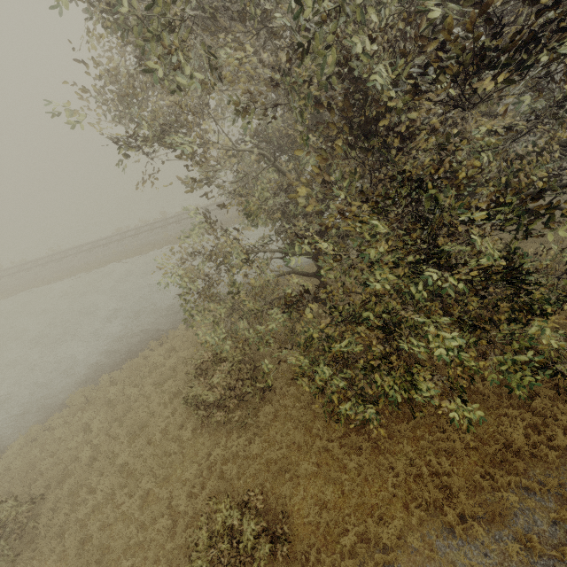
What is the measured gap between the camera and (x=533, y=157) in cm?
506

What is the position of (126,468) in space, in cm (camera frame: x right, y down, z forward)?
(-578, 679, 1042)

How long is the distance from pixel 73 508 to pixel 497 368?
46.8 feet

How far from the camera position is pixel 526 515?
7.46 m

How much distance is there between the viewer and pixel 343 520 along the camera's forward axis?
8297 millimetres

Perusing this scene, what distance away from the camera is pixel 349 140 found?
552cm

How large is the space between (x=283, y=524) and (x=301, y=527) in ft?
2.43

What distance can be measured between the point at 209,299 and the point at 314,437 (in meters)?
6.36

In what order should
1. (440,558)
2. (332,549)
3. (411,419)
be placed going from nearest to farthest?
1. (440,558)
2. (332,549)
3. (411,419)

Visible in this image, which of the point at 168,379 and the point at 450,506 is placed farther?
the point at 168,379

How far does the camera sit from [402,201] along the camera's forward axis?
14.8ft

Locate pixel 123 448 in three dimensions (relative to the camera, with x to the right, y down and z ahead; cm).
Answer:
(-626, 647, 1110)

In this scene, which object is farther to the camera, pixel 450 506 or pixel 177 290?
pixel 177 290

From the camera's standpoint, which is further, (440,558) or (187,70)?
(440,558)

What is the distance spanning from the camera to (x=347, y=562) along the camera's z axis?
23.7 ft

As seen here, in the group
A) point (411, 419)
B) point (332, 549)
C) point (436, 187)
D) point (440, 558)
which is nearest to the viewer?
point (436, 187)

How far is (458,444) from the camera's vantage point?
852cm

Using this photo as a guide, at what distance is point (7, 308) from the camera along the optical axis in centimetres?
2342

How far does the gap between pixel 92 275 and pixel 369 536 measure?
86.9 feet

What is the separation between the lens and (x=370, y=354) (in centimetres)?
694

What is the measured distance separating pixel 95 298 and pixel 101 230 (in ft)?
50.8

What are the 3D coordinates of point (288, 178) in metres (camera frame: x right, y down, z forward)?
(0.12, -2.59, 6.99)

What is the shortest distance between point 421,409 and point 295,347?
14.4ft
